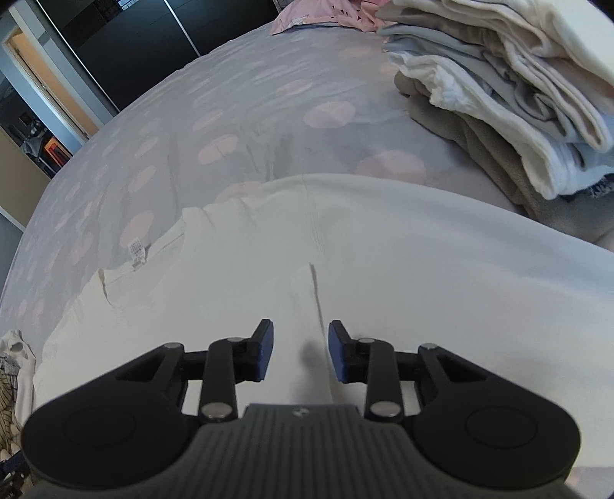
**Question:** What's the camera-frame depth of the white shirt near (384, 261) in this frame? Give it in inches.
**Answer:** 9 inches

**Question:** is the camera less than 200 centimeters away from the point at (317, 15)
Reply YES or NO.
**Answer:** YES

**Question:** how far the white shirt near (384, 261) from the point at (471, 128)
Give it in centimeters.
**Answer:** 16 centimeters

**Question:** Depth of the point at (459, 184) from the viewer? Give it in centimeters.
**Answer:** 24 centimeters

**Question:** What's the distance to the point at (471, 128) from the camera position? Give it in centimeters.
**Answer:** 22 centimeters

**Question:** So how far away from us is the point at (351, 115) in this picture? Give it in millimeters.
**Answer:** 343 millimeters

